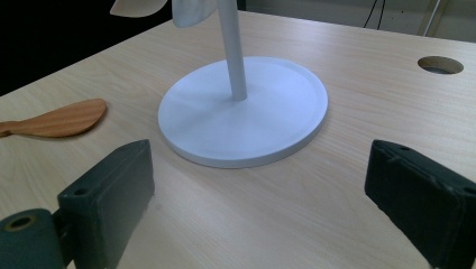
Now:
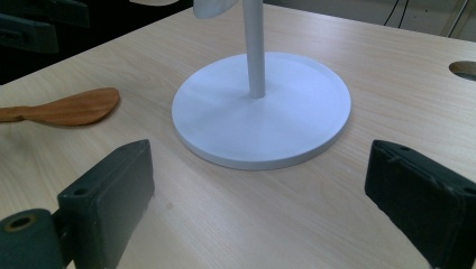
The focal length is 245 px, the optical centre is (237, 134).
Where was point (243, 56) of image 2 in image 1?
[224, 61]
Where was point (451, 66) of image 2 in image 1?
[420, 62]
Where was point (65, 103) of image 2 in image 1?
[53, 116]
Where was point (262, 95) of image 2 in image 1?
[244, 98]
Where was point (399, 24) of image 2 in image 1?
[377, 25]
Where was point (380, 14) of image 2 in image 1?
[359, 16]
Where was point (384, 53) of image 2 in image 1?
[359, 52]
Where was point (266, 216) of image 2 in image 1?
[250, 210]
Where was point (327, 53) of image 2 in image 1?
[305, 55]
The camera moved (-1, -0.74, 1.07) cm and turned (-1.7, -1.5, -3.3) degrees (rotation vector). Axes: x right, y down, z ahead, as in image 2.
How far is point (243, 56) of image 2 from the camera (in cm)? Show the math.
Same point in image 1: (224, 61)
Lens distortion: small
Corrected for the turn = (224, 61) rotated by (1.7, 1.5, 3.3) degrees = (235, 53)
Shift in x = 235 − 243 = -8 px, too small to triangulate
Depth by eye ≈ 36.1 cm
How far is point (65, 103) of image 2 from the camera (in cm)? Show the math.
Same point in image 1: (53, 116)
Lens distortion: small
Corrected for the turn = (53, 116) rotated by (1.7, 1.5, 3.3) degrees = (64, 99)
Shift in y = 99 − 103 = -4 px, too small to triangulate
Depth by eye ≈ 33.3 cm
